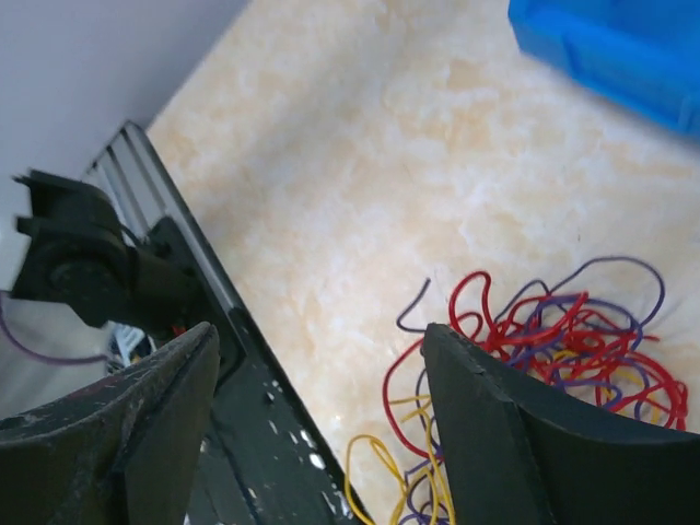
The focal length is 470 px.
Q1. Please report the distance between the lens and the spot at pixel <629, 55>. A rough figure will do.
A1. That's 23 cm.

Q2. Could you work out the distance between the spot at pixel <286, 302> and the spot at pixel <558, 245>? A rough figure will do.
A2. It comes to 19 cm.

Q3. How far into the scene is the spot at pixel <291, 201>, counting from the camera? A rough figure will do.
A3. It's 40 cm away.

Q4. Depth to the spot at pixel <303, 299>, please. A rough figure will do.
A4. Close to 35 cm.

